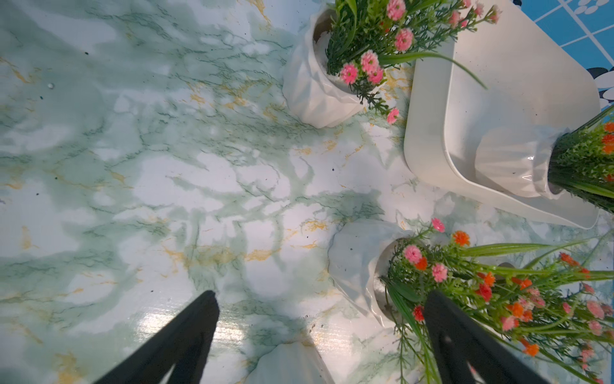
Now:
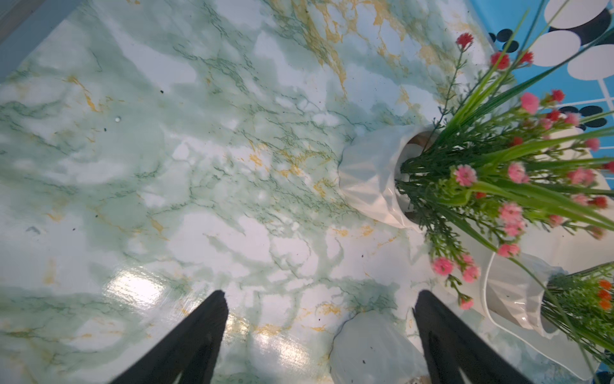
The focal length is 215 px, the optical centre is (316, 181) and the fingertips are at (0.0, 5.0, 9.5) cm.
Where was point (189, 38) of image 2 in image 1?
[98, 1]
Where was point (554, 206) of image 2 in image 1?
out of view
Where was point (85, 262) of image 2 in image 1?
[57, 222]
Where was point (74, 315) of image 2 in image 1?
[61, 273]
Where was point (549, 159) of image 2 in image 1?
out of view
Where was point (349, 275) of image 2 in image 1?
[325, 190]
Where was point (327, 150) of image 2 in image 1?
[266, 76]
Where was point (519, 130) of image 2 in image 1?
out of view
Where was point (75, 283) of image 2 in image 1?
[53, 244]
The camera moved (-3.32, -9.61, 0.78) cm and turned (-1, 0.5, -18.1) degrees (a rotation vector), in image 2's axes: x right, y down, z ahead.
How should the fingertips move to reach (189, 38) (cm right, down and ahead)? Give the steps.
Match in image 1: (98, 1)
Lens distortion: small
Corrected for the turn = (98, 1) rotated by (1, -0.5, 18.1) degrees = (160, -68)
Shift in y = -68 - 38 = -106 px
Pixels from centre = -68 - 181 = -249 px
Depth = (focal length * move down - pixels from centre * move ahead) / shift = (215 * (-9.61) - (-249) * 0.78) / (-106) = (-2066.15 - (-194.22)) / (-106) = -1871.93 / (-106) = 17.7 cm
Right of the camera ~ -10.6 cm
Down from the camera ~ -11.0 cm
Offset = (right, down, depth) - fingertips = (-10.6, -11.0, 17.7) - (0.0, 5.0, 9.5) = (-10.6, -16.0, 8.2) cm
Would the fingertips close on that exact spot? no
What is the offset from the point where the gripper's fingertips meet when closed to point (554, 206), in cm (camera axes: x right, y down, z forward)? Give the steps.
Match in image 1: out of view, so can't triangulate
Depth by eye ~ 10.5 cm
Right of the camera = (x - centre x) * depth / focal length = (554 - 316) * 10.5 / 215 = 11.6 cm
Down from the camera = (y - centre y) * depth / focal length = (206 - 181) * 10.5 / 215 = 1.2 cm
Offset = (right, down, depth) - fingertips = (11.6, 1.2, 10.5) - (0.0, 5.0, 9.5) = (11.6, -3.8, 1.0) cm
Would the fingertips close on that exact spot? no
